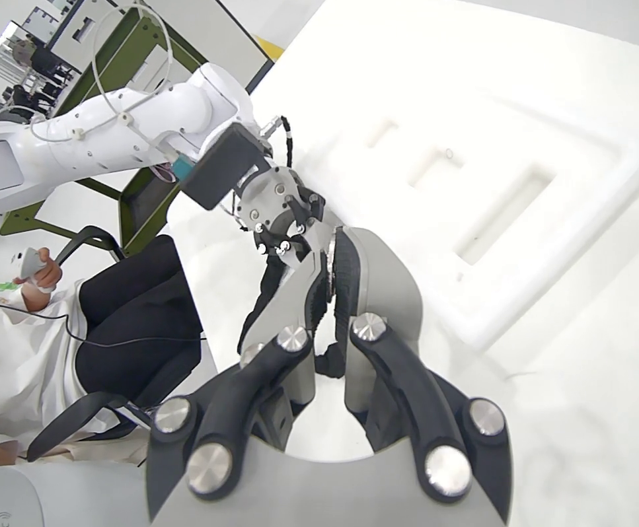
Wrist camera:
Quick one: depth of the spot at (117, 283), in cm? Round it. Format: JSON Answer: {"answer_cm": 81}
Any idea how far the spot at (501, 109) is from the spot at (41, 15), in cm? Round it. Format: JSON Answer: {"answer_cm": 580}
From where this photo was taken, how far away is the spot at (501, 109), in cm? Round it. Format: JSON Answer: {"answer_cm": 29}
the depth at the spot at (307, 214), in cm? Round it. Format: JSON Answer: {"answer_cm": 32}
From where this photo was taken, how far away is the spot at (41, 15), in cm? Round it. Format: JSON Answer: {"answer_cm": 368}
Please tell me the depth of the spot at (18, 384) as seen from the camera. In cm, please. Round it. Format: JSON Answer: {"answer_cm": 66}
